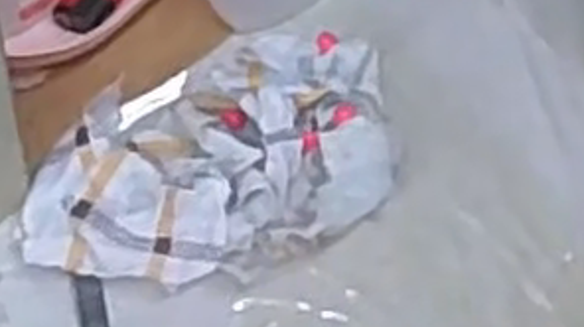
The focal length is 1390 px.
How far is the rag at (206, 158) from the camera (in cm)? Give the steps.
Endpoints: (20, 250), (384, 102)
Physical span ≈ 11.4 cm
Span in pixels = √((384 - 20)² + (250 - 102)²) = 393 px
Depth = focal length · physical span / span in pixels = 1390 · 11.4 / 393 = 40.3 cm
